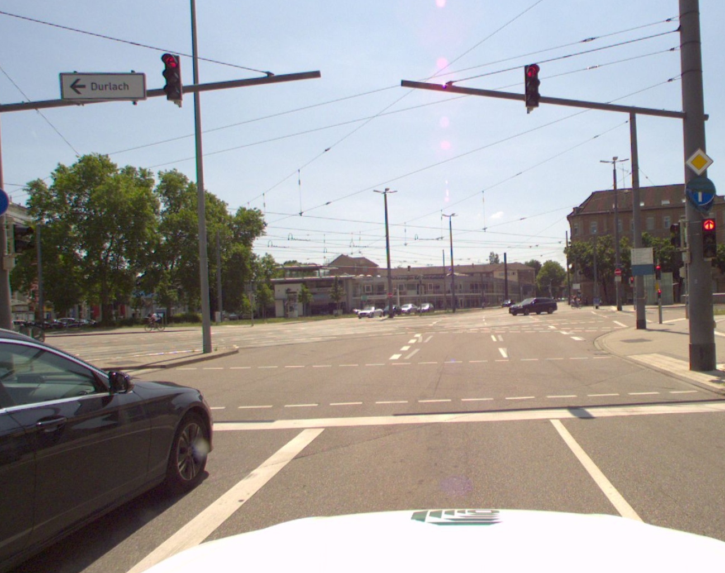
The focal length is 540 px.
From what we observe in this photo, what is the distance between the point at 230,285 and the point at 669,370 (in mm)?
72002

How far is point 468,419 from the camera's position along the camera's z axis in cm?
696

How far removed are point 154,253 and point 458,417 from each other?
66494 mm

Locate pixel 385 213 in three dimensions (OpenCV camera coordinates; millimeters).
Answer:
(2947, -7775, 59447)

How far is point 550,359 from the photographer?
14.0 meters

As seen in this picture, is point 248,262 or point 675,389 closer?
point 675,389

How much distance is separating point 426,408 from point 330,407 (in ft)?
4.93

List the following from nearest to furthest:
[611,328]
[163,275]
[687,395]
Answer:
[687,395]
[611,328]
[163,275]

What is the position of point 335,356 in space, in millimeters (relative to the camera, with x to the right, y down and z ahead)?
(-704, 2185, 17288)

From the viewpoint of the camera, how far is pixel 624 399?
7937 mm

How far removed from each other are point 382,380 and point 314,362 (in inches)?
187

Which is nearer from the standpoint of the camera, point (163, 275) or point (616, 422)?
point (616, 422)

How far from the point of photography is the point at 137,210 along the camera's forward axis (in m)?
64.3

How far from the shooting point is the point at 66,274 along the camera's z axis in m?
66.2

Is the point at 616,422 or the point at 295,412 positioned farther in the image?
the point at 295,412

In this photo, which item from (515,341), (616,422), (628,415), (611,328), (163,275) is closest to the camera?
(616,422)

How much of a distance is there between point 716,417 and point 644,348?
9.74 metres

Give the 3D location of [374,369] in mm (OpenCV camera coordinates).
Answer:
(382, 2009, 13265)

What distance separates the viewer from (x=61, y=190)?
64.8 m

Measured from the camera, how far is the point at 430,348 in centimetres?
1885

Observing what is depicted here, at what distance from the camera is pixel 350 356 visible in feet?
55.8

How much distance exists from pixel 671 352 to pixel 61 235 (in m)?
64.8

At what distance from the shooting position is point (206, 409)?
17.1 feet
